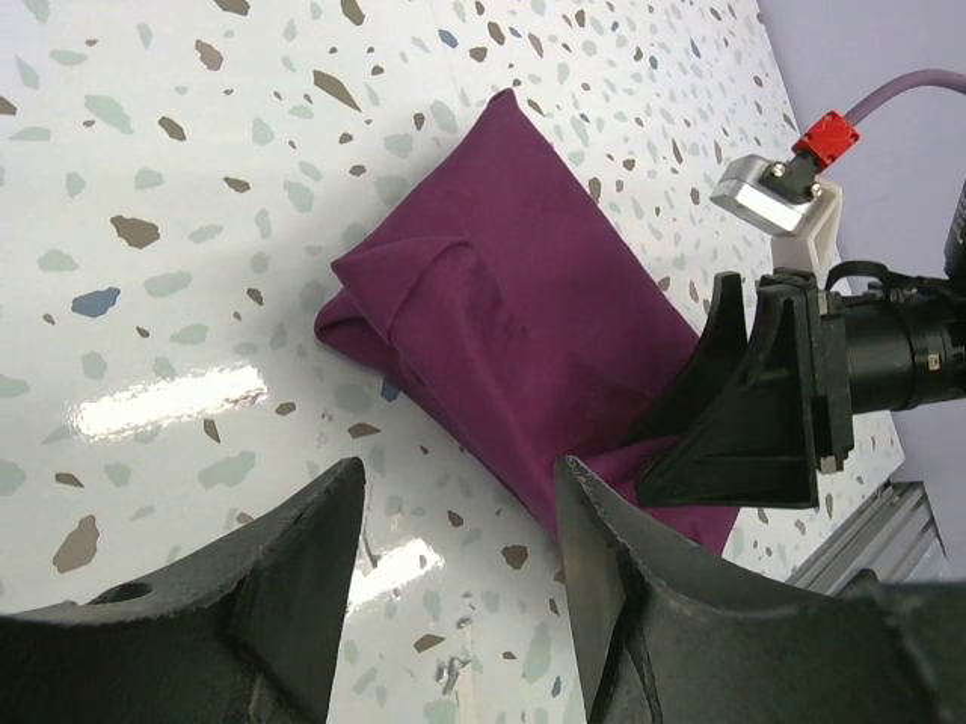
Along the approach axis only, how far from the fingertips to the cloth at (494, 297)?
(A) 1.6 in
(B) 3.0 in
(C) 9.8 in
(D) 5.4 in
D
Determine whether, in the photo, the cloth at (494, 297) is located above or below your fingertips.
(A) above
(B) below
A
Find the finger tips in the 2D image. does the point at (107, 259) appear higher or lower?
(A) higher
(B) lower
A
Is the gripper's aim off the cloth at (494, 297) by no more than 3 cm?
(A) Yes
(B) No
B
